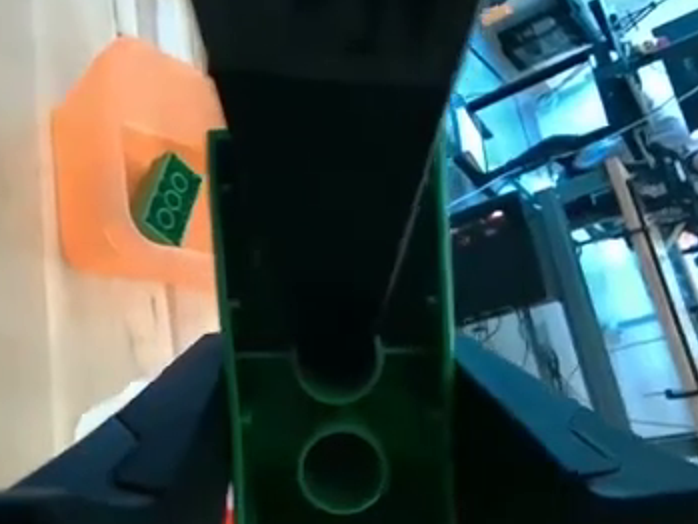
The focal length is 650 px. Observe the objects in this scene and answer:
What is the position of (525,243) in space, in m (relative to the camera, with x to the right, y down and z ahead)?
(0.749, -0.085, 2.909)

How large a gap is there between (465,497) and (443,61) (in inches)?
2.26

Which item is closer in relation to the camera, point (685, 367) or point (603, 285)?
point (685, 367)

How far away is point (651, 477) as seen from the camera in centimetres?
6.5

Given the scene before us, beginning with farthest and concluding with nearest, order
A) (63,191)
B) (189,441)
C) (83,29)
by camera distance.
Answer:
(83,29), (63,191), (189,441)

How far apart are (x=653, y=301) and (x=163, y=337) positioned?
9.563 feet

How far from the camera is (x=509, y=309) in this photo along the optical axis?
9.459 ft

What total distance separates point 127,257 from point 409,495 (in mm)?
280

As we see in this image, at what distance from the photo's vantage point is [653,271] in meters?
2.94

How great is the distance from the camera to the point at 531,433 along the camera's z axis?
0.237 feet

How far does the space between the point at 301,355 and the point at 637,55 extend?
12.214ft

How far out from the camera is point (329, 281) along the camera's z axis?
0.245ft

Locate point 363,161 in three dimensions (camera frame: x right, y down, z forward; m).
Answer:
(0.001, -0.010, 0.062)

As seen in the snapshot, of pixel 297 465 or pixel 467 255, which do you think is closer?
pixel 297 465

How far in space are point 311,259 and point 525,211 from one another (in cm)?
298.8

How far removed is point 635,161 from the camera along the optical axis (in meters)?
3.20

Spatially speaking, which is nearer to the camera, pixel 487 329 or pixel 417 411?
pixel 417 411

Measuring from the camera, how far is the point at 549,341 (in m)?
3.15

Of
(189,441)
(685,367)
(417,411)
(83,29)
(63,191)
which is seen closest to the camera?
(189,441)

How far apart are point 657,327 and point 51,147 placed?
9.936 ft

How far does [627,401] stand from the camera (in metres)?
2.96

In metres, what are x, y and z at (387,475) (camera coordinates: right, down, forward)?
(0.005, 0.028, 0.087)

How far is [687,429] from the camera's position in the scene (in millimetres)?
2848
